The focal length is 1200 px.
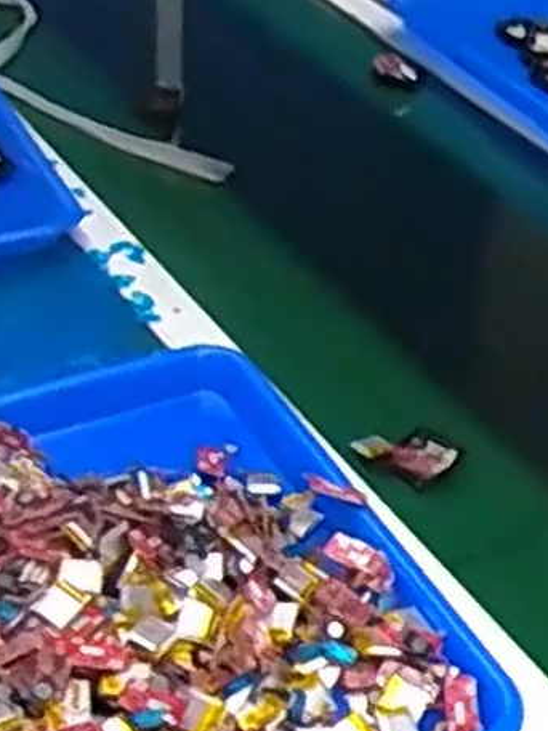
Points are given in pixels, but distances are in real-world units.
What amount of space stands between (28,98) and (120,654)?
67.7 cm

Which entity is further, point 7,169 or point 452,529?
point 7,169

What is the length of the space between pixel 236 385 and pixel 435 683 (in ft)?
0.818

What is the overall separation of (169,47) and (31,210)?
0.760m

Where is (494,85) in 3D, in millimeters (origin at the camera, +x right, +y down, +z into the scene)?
(199, -248, 1108)

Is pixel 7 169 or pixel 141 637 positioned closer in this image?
pixel 141 637

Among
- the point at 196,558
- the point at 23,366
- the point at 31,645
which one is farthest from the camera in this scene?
the point at 23,366

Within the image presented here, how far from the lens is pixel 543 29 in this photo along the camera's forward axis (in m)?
1.149

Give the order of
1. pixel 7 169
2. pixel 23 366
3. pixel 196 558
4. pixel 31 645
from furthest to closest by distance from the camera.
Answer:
pixel 7 169, pixel 23 366, pixel 196 558, pixel 31 645

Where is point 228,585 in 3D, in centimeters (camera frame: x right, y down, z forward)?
(-2.2, 10.7, 57.6)

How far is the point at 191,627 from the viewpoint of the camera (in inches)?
21.96

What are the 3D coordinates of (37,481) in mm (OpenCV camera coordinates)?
(-122, 61, 629)

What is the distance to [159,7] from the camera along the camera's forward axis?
155.5cm

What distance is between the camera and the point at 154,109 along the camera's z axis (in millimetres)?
1133

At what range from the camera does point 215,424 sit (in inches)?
29.04

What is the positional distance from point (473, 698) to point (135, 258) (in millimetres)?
432

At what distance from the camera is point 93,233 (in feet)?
2.824

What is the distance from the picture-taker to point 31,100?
1107mm

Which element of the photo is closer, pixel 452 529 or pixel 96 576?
pixel 96 576

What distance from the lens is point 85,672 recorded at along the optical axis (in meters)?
0.525

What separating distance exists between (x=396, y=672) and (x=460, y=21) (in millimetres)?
833

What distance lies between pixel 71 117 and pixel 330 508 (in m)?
0.554

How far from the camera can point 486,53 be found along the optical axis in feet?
3.788
